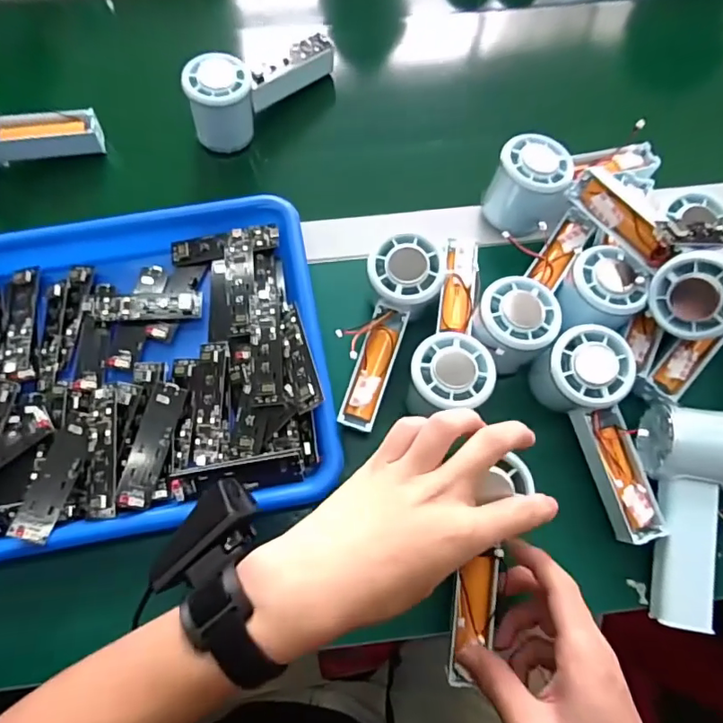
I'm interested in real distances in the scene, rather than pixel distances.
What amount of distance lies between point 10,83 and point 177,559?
0.68m

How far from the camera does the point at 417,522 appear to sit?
0.871 ft

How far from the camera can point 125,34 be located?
65.9cm

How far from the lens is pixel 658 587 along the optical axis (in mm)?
359

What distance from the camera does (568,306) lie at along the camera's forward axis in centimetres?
40.5

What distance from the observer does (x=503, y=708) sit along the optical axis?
0.30 m

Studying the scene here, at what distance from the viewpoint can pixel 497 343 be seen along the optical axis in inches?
14.50

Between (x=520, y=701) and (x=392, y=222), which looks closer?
(x=520, y=701)

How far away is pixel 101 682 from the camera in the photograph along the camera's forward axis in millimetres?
257

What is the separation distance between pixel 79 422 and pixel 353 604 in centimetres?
24.7

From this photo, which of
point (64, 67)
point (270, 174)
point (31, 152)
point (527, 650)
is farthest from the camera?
point (64, 67)

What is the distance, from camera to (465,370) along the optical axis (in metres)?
0.35

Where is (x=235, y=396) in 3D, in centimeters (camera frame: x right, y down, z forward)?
(-9.7, 2.8, 39.4)

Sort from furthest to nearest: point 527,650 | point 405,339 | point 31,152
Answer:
point 31,152 > point 405,339 > point 527,650

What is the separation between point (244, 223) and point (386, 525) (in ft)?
0.93

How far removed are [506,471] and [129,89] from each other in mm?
713

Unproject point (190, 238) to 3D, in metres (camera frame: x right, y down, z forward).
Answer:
(-0.144, -0.103, 0.433)

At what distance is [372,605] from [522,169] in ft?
1.09

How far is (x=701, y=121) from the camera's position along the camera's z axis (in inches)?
44.53

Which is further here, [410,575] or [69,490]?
[69,490]

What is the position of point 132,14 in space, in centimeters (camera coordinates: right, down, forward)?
(-28.5, -42.9, 64.4)

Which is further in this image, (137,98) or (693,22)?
(693,22)

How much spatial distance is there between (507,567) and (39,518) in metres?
0.31
